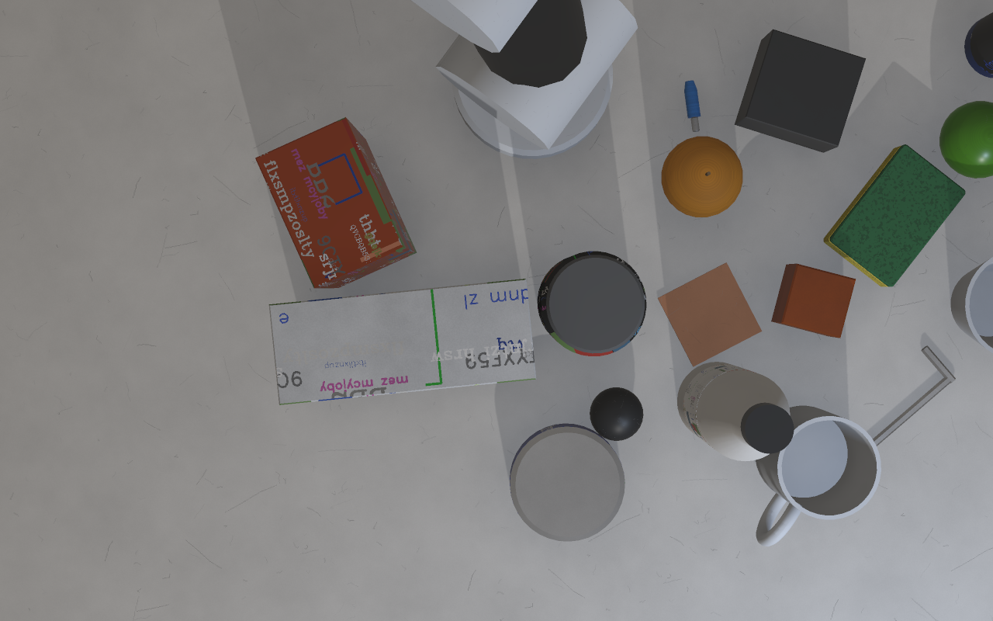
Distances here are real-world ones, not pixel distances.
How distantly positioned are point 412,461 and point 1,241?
352 mm

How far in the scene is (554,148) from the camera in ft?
3.791

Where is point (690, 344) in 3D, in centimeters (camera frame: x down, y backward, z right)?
(2.5, -118.9, 14.7)

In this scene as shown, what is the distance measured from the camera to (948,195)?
3.807 ft

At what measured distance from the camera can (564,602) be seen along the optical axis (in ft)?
3.919

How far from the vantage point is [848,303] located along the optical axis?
1.146 metres

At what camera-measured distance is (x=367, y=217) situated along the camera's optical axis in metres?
1.030

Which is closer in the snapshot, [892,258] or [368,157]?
[368,157]

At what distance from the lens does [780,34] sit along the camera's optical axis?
1135mm

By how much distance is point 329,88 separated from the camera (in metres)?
1.189

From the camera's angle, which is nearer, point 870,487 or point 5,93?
point 870,487

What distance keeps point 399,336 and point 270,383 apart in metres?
0.243

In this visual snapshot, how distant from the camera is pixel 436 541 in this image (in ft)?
3.917

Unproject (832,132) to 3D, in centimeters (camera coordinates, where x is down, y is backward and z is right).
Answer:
(-12.8, -113.6, 24.3)

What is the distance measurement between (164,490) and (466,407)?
0.780 ft

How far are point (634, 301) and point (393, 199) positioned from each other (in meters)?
0.228
